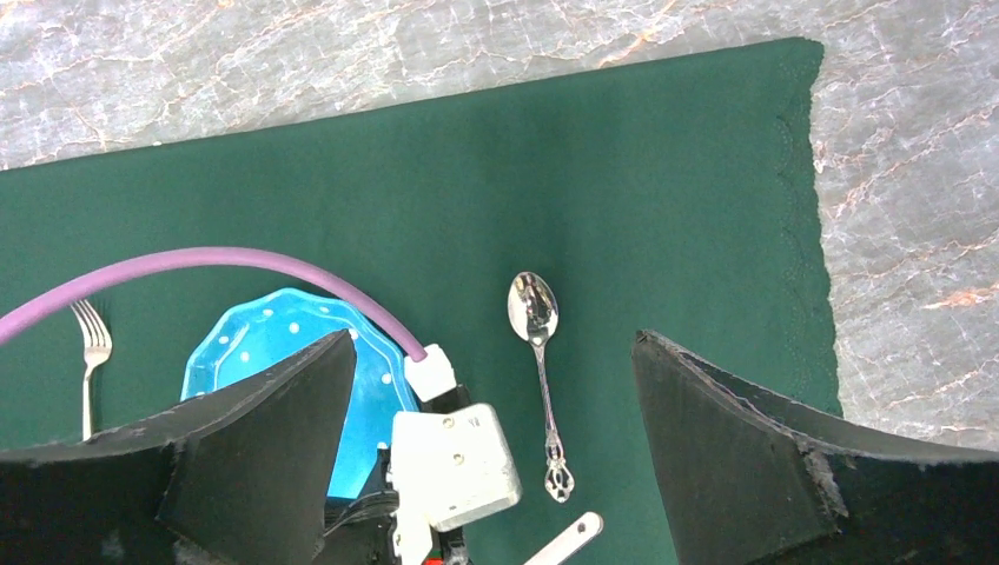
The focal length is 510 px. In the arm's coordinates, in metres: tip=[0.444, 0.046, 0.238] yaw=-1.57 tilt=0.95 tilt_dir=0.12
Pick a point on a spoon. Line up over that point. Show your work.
Spoon: pixel (531, 308)
Spot straight below the gripper: (546, 325)
Error right in the image ≈ -0.010 m
Error up in the image ≈ 0.011 m
Image right, in the arm's axes = (cos(yaw), sin(yaw)) = (cos(-1.57), sin(-1.57)) = (0.001, -1.000)
Image up, in the arm's axes = (-sin(yaw), cos(yaw)) = (1.000, 0.001)
Move = error right × image right + error up × image up = -0.010 × (0.001, -1.000) + 0.011 × (1.000, 0.001) = (0.011, 0.010) m
Goal = tip + move = (0.444, 0.046) + (0.011, 0.010) = (0.455, 0.056) m
Distance to move = √(0.011² + 0.010²) = 0.015 m
Already lined up (within 0.02 m)? 0.015 < 0.02, so yes
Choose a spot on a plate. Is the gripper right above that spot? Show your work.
Plate: pixel (265, 328)
Spot straight below the gripper: (546, 325)
Error right in the image ≈ -0.219 m
Error up in the image ≈ -0.003 m
Image right, in the arm's axes = (cos(yaw), sin(yaw)) = (cos(-1.57), sin(-1.57)) = (0.001, -1.000)
Image up, in the arm's axes = (-sin(yaw), cos(yaw)) = (1.000, 0.001)
Move = error right × image right + error up × image up = -0.219 × (0.001, -1.000) + (-0.003) × (1.000, 0.001) = (-0.003, 0.219) m
Goal = tip + move = (0.444, 0.046) + (-0.003, 0.219) = (0.441, 0.265) m
Distance to move = √((-0.003)² + 0.219²) = 0.219 m
Lined up (within 0.02 m)? 0.219 ≥ 0.02, so no
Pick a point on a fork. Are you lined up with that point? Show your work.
Fork: pixel (92, 324)
Spot straight below the gripper: (546, 325)
Error right in the image ≈ -0.386 m
Error up in the image ≈ 0.000 m
Image right, in the arm's axes = (cos(yaw), sin(yaw)) = (cos(-1.57), sin(-1.57)) = (0.001, -1.000)
Image up, in the arm's axes = (-sin(yaw), cos(yaw)) = (1.000, 0.001)
Move = error right × image right + error up × image up = -0.386 × (0.001, -1.000) + 0.000 × (1.000, 0.001) = (0.000, 0.386) m
Goal = tip + move = (0.444, 0.046) + (0.000, 0.386) = (0.444, 0.432) m
Distance to move = √(0.000² + 0.386²) = 0.386 m
Lined up (within 0.02 m)? 0.386 ≥ 0.02, so no
